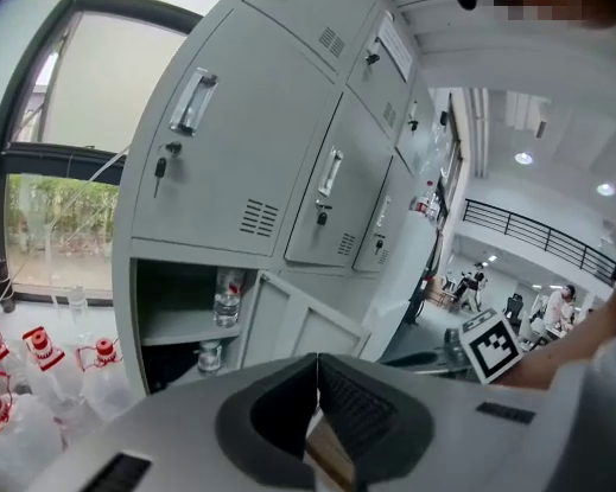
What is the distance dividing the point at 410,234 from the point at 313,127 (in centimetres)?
67.7

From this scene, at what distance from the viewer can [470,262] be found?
4047 mm

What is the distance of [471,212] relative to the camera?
4.29 m

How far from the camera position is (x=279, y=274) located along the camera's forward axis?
16.24 inches

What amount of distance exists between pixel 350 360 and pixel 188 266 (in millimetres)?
677

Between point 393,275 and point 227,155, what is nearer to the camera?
point 227,155

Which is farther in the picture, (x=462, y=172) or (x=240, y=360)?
(x=462, y=172)

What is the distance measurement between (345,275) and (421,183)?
68.3cm

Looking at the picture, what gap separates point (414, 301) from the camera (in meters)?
2.04

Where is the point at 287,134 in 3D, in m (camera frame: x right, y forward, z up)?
(-0.039, 0.321, 0.216)

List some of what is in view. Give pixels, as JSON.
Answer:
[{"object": "clear bottle", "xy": [228, 300]}]

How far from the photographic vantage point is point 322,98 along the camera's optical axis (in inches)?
13.22

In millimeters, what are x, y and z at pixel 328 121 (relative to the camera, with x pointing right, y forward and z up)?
(43, 364, 281)

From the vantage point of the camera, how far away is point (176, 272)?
56.4 centimetres

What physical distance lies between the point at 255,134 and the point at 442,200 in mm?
4596

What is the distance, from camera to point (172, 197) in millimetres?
236

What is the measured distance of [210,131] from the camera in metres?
0.24

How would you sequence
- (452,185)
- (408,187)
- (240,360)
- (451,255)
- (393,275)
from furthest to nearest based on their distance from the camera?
(451,255) → (452,185) → (393,275) → (408,187) → (240,360)
